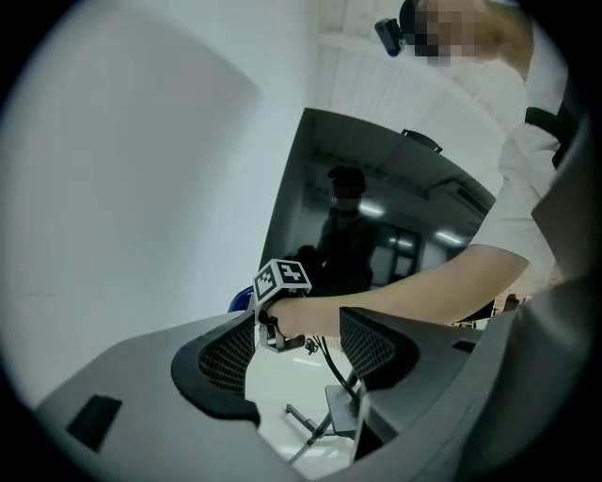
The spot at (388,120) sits 127.5 cm from the camera.
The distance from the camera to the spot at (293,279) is 23.4 cm.
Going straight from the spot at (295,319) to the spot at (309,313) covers 2.6 cm.
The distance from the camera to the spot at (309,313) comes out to 20.3 cm.
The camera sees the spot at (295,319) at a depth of 20.9 cm.
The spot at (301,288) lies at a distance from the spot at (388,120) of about 215.0 cm.
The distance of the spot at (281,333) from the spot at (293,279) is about 10.1 cm.
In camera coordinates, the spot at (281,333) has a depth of 22.2 cm.
